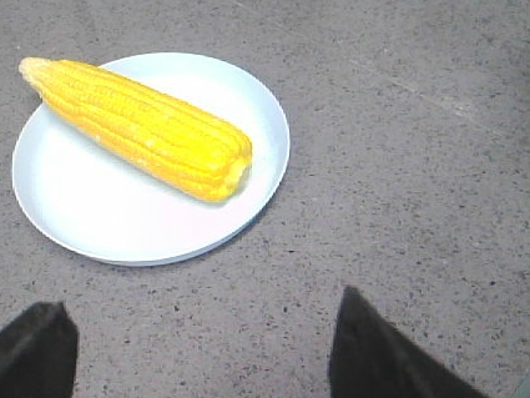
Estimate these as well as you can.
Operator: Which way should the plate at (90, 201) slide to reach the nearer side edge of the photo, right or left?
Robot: Left
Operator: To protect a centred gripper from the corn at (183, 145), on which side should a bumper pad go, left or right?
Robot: Left
